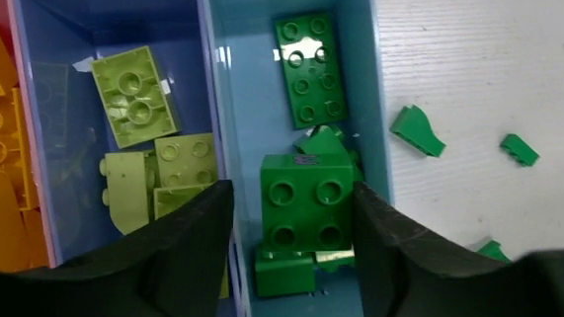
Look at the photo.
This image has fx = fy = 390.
**Identify whether the light blue bin @ 244,2 is left or right of the gripper in the image.**
left

**Are the gripper fingertips closer than 160 mm to the green brick @ 140,114?**
yes

**Sideways adjustment for the dark green curved lego @ 411,125 in millimetres?**
71 to the right

**How far do I need to slide sideways to line up with the purple-blue bin @ 73,22 in millimetres?**
104 to the left

**How far forward until the jaws are level with the dark green curved lego @ 411,125 in millimetres? Digits only.**
74

